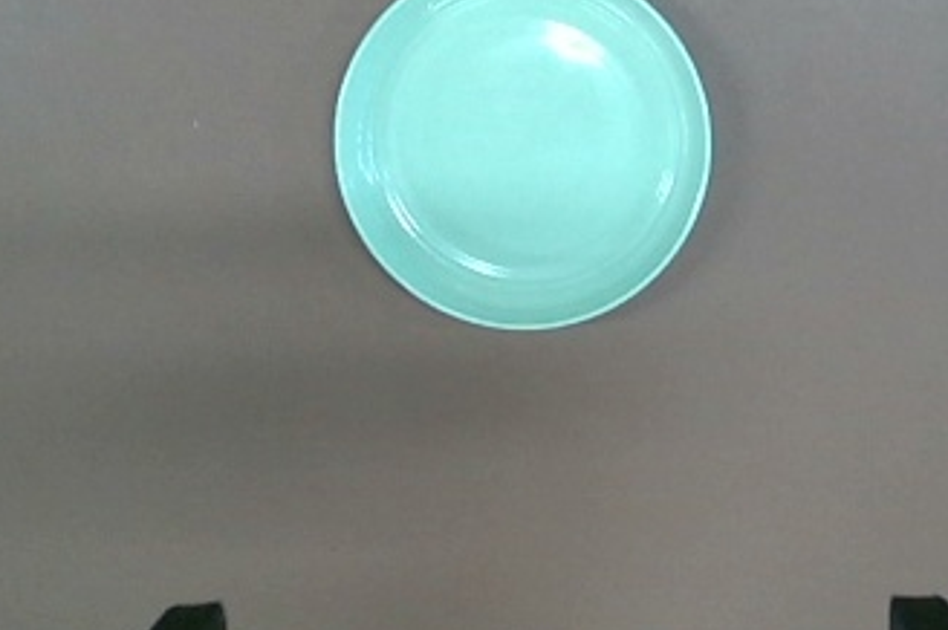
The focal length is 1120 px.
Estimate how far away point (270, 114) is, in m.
0.611
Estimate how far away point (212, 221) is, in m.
0.620
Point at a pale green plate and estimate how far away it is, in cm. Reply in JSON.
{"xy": [521, 137], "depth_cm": 61.1}
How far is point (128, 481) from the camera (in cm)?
64.2
